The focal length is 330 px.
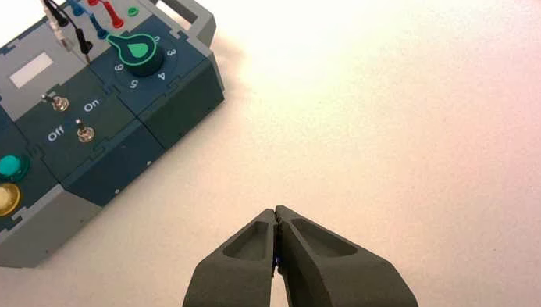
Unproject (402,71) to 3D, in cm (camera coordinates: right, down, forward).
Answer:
(17.3, -10.8, 44.4)

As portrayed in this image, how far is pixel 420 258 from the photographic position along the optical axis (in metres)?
0.352

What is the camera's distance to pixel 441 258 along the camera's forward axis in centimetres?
35.1

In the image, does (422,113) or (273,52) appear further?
(273,52)

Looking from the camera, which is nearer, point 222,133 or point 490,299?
point 490,299

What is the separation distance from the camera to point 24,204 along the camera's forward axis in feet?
1.012

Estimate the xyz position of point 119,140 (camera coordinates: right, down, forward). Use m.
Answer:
(-0.153, -0.013, 0.330)

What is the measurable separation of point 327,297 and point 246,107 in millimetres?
377

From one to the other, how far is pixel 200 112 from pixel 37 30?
224mm

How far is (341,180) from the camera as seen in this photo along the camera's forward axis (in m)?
0.390

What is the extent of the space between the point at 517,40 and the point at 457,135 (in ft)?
0.569

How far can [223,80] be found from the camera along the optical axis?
455 mm

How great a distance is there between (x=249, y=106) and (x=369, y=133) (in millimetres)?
155

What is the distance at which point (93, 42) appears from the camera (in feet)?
1.249

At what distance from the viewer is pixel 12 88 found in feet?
1.193

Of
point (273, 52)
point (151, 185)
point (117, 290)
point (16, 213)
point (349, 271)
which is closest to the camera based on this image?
point (349, 271)

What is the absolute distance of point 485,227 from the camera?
1.184 ft

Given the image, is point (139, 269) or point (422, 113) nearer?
point (139, 269)

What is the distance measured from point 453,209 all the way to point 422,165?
0.190ft

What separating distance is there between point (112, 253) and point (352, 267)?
362 millimetres

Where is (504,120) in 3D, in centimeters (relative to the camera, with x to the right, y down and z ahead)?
(28.1, -3.9, 40.9)

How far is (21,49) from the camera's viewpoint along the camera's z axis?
38.5cm

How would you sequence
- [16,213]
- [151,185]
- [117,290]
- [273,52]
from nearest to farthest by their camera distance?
1. [16,213]
2. [117,290]
3. [151,185]
4. [273,52]
